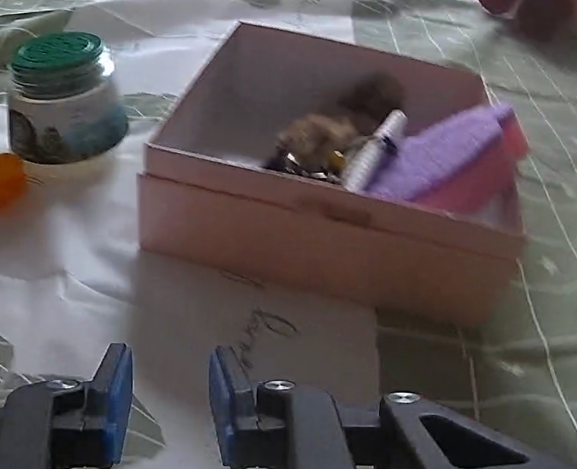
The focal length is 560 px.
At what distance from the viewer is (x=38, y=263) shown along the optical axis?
0.291 m

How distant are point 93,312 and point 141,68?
0.964 ft

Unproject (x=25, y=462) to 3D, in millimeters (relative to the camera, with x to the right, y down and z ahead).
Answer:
(-33, 30, 64)

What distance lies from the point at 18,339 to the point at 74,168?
146 millimetres

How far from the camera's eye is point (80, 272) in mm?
291

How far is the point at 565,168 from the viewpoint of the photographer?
1.504 feet

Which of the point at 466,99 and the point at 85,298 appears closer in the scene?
the point at 85,298

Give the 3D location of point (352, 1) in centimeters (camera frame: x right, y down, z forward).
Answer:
(9.4, -30.1, 69.9)

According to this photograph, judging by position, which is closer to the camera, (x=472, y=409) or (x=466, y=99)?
(x=472, y=409)

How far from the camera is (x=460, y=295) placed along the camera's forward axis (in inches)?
11.43

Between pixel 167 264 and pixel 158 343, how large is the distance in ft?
0.180

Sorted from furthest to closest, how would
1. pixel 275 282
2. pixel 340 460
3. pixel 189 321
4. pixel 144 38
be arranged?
pixel 144 38
pixel 275 282
pixel 189 321
pixel 340 460

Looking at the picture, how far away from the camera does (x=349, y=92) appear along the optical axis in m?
0.435

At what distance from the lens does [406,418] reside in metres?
0.084

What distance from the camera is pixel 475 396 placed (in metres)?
0.261

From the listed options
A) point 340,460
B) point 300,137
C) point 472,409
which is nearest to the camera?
point 340,460

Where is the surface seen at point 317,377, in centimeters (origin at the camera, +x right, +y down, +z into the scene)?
(1.5, 6.7, 26.5)

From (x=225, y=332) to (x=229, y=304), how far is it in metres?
0.019

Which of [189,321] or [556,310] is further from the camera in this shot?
[556,310]

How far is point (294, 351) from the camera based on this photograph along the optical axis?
27.5 centimetres

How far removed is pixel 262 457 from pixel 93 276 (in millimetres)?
225

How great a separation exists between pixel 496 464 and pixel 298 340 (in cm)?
20.9

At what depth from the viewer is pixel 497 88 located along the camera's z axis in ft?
1.878
